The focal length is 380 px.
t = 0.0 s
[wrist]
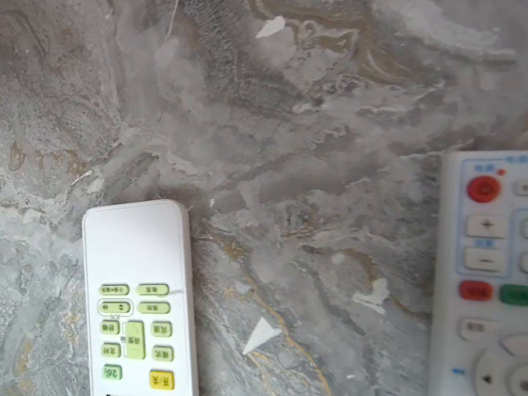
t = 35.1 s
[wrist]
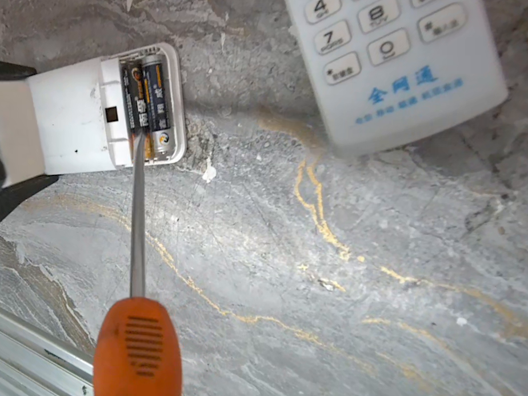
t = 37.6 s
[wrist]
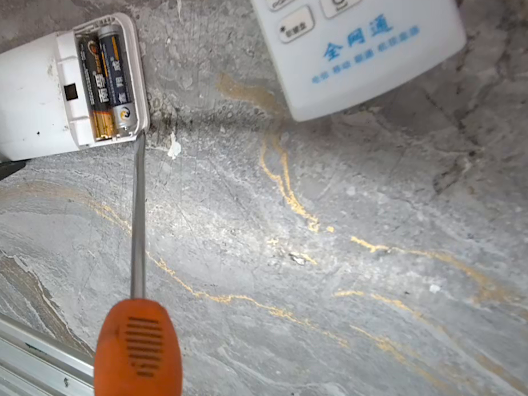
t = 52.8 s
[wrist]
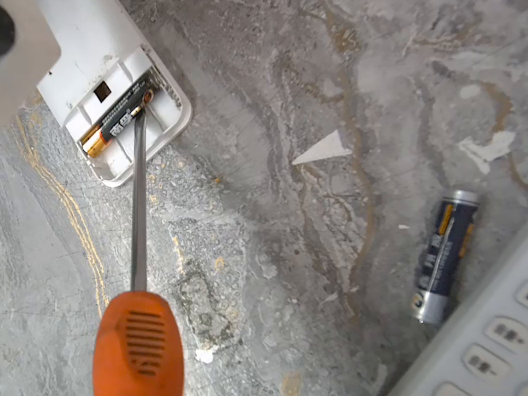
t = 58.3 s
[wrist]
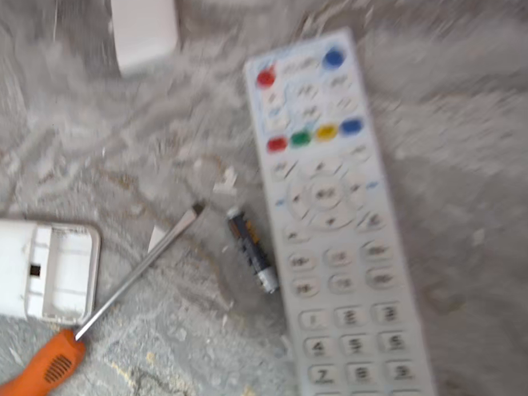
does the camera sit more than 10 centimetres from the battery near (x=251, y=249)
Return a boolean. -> true
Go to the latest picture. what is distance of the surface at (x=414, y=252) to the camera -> approx. 20.3 centimetres
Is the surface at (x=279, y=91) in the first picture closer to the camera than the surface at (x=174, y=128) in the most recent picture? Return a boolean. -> true
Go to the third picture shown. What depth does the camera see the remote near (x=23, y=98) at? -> approx. 17.1 centimetres
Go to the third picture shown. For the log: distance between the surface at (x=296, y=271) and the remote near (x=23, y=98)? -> approx. 15.6 centimetres
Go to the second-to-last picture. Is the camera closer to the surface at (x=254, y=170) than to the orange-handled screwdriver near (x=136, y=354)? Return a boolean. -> false
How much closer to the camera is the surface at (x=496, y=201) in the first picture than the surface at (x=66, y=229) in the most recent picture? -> 3.6 centimetres
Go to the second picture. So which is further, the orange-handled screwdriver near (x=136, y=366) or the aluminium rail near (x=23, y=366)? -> the aluminium rail
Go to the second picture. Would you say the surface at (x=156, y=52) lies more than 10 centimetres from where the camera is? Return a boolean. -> true
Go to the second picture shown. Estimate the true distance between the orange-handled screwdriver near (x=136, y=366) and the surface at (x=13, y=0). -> approx. 21.7 centimetres
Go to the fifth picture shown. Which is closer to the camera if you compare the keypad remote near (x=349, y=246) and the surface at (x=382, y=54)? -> the keypad remote near (x=349, y=246)
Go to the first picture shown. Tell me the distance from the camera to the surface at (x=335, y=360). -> approx. 17.8 centimetres
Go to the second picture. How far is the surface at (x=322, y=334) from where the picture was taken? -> approx. 20.3 centimetres
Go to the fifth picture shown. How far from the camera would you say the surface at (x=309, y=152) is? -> approx. 19.4 centimetres
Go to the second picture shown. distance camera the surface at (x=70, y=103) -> approx. 18.1 centimetres
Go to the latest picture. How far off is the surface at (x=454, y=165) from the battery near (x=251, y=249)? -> approx. 9.4 centimetres
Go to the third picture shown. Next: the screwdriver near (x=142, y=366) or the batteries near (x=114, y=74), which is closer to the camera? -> the screwdriver
